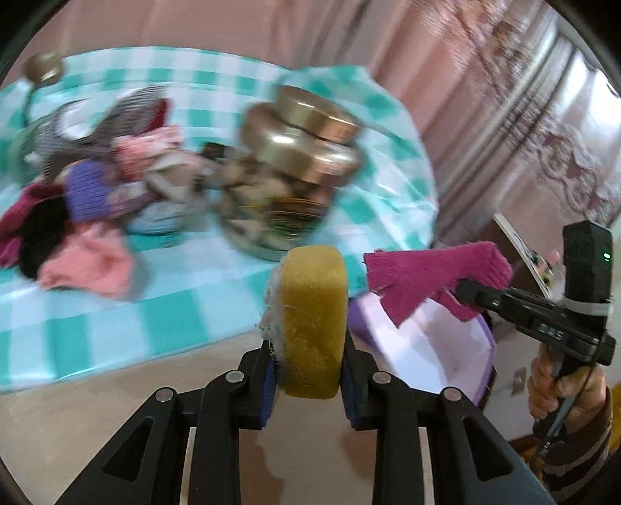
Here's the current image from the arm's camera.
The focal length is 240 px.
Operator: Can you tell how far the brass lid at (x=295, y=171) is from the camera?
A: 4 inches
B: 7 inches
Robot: B
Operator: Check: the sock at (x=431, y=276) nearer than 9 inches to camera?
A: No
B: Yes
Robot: B
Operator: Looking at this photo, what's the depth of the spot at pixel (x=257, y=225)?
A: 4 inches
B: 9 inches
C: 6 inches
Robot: B
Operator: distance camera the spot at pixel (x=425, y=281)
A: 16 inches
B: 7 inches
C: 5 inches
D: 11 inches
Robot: B
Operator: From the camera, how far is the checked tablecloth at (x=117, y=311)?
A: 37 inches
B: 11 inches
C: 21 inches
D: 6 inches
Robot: D
